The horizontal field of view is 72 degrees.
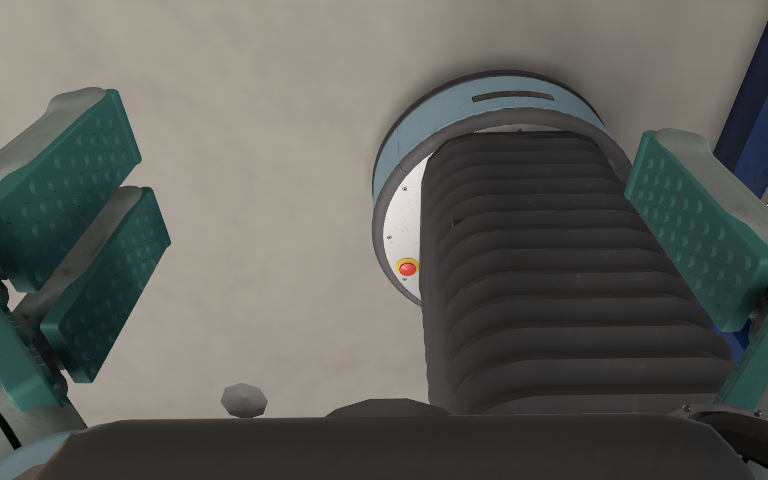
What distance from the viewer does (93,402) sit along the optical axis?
1746mm

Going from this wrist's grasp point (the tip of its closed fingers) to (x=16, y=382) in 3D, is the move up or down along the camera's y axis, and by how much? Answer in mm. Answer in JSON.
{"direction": "down", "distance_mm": 33}

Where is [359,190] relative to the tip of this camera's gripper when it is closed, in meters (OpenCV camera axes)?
(-0.058, -0.097, 1.095)

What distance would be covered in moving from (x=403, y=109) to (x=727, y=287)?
1.04 metres

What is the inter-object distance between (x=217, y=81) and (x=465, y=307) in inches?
29.18

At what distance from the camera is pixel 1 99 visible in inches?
42.76

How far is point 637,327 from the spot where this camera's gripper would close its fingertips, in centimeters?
48.7

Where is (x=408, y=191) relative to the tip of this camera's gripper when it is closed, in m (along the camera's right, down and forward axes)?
(0.043, -0.068, 0.808)

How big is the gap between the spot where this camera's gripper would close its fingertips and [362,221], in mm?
1152

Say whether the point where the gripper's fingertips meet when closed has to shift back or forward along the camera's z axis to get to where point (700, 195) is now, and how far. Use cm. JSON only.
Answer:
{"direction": "back", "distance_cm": 2.8}

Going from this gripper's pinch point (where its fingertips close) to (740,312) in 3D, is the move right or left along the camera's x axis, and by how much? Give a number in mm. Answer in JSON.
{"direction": "right", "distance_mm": 63}

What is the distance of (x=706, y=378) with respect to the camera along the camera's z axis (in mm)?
495

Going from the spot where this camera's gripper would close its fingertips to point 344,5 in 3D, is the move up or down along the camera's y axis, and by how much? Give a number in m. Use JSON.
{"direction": "up", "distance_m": 0.415}

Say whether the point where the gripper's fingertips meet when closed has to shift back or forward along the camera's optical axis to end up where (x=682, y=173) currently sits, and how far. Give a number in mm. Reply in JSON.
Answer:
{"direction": "back", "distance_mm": 22}

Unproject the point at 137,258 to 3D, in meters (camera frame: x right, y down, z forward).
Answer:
(-0.060, 0.004, 0.127)

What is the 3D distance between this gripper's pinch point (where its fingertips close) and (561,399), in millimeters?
407

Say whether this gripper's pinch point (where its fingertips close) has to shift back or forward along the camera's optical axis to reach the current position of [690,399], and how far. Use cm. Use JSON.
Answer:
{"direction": "forward", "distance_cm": 33.7}

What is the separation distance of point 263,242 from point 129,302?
1225mm

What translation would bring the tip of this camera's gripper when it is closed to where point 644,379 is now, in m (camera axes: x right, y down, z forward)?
(0.244, 0.149, 0.364)

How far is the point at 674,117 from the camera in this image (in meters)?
1.11
